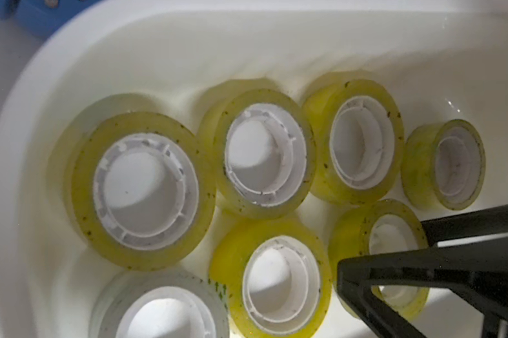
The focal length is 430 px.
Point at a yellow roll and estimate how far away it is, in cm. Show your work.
Position in the image: (268, 262)
Opposite edges: (227, 304), (326, 254)
Span in pixels = √((326 - 227)² + (304 - 254)²) = 111 px
True span ≈ 4.3 cm
Depth = focal length × true span / span in pixels = 430 × 4.3 / 111 = 16.7 cm
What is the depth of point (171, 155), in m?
0.141
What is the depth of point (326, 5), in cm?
11.7
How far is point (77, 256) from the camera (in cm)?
14.4
